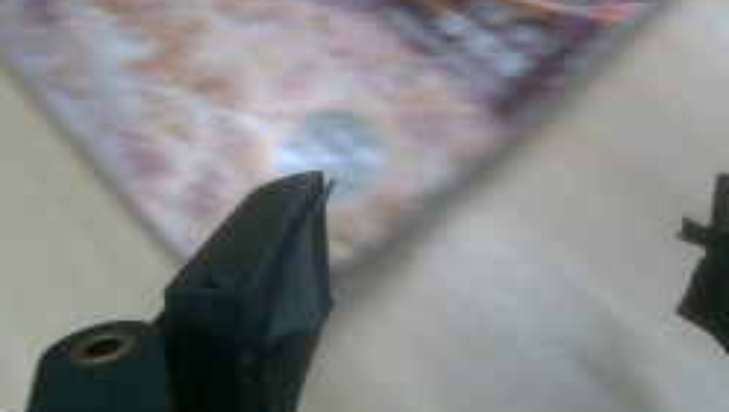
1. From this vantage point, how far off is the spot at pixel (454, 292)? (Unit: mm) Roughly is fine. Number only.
132
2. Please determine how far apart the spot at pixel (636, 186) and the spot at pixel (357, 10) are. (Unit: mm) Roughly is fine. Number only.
80
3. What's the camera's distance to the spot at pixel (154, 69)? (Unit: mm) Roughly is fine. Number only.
157
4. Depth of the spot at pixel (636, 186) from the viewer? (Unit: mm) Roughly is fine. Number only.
138
